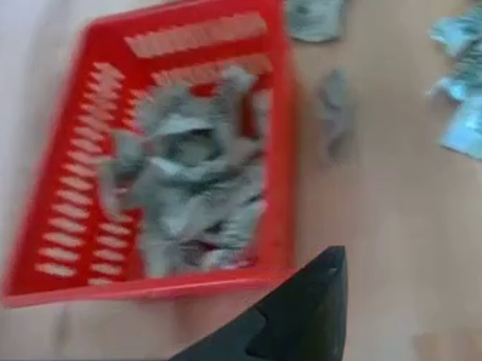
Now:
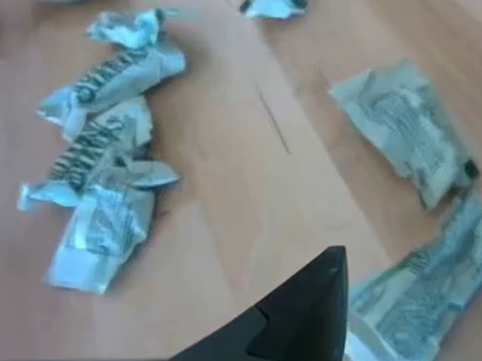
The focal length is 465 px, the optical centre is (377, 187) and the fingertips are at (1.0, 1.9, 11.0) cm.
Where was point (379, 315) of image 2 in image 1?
out of view
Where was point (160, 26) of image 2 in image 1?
out of view
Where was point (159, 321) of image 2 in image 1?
out of view
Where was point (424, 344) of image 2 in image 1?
out of view
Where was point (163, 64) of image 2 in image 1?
out of view
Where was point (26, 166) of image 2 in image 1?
[415, 64]
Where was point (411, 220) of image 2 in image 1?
out of view
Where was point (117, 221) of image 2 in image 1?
out of view
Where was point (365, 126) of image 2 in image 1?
out of view
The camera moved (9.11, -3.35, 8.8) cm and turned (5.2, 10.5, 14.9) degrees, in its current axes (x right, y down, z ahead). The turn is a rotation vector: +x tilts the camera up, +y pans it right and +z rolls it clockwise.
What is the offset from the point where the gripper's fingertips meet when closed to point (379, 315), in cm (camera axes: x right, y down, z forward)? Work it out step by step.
Same point in image 1: out of view, so can't triangulate
Depth by eye ≈ 11.9 cm
Right of the camera = (x − centre x) × depth / focal length = (379 − 377) × 11.9 / 465 = 0.1 cm
Down from the camera = (y − centre y) × depth / focal length = (315 − 187) × 11.9 / 465 = 3.3 cm
From the fingertips = (right, down, depth) − fingertips = (0.1, 3.3, 11.9) − (1.0, 1.9, 11.0) = (-0.9, 1.4, 0.9) cm
Would closing now pinch that exact spot? maybe
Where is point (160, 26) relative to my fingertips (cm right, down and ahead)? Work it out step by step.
Same point in image 1: out of view, so can't triangulate
Depth by eye ≈ 17.1 cm
Right of the camera = (x − centre x) × depth / focal length = (160 − 377) × 17.1 / 465 = -8.0 cm
Down from the camera = (y − centre y) × depth / focal length = (26 − 187) × 17.1 / 465 = -5.9 cm
From the fingertips = (right, down, depth) − fingertips = (-8.0, -5.9, 17.1) − (1.0, 1.9, 11.0) = (-9.0, -7.8, 6.1) cm
Would closing now pinch that exact spot? no
